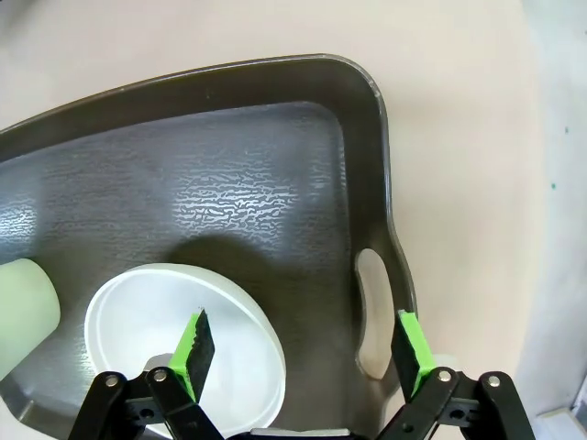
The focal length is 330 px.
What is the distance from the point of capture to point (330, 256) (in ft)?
0.63

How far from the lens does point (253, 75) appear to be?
0.15 m

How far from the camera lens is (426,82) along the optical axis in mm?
169

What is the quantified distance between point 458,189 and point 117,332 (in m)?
0.22

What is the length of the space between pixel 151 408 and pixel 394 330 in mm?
106

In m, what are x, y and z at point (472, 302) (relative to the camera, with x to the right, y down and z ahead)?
(0.116, 0.050, 0.197)

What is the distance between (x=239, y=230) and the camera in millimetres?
190

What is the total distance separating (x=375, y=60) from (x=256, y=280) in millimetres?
146

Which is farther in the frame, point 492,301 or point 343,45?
point 492,301

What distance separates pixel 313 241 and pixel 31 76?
0.800 feet

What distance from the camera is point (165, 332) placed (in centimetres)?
18.7

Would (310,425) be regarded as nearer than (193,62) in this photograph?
No

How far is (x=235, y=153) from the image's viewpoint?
0.18 metres

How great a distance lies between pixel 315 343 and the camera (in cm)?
20.4

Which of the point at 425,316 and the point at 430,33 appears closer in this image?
the point at 430,33

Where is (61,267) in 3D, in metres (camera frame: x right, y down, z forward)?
(-0.176, 0.030, 0.203)

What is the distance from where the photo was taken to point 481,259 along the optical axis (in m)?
0.19

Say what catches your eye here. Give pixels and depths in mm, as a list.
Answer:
- bowl (235, 353): 183 mm
